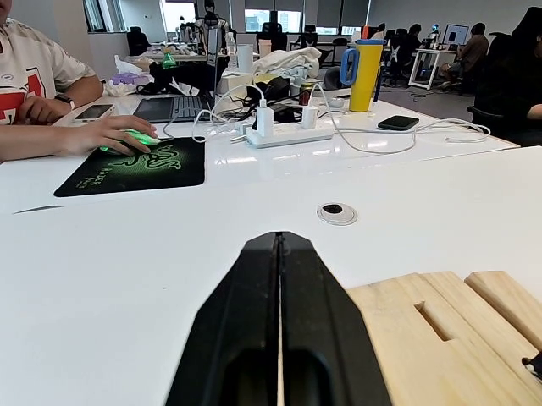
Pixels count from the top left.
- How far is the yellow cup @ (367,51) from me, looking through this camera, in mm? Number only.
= 793
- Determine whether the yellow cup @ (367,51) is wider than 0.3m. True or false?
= False
